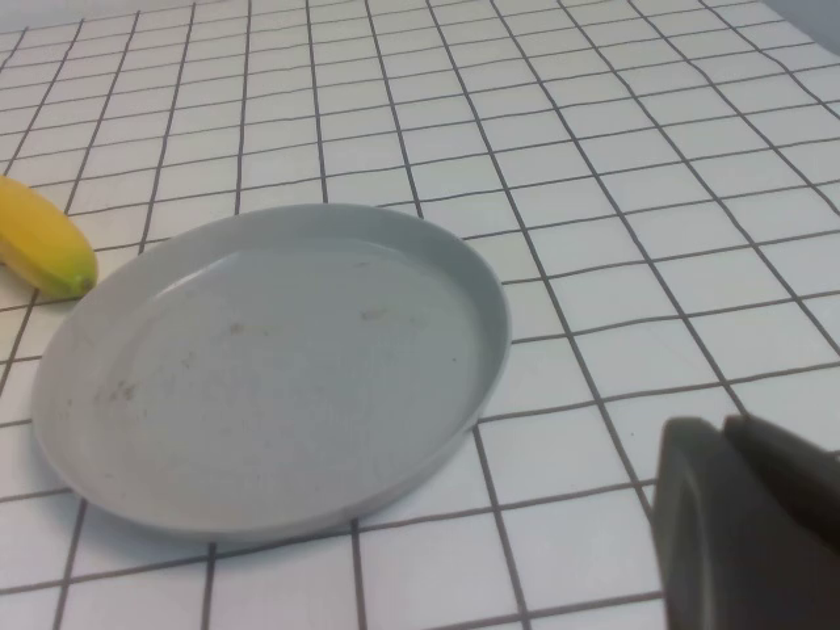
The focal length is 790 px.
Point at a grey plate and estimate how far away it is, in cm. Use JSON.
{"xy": [277, 361], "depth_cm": 34.2}
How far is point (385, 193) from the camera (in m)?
0.443
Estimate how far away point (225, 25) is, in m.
0.665
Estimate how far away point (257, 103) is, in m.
0.545
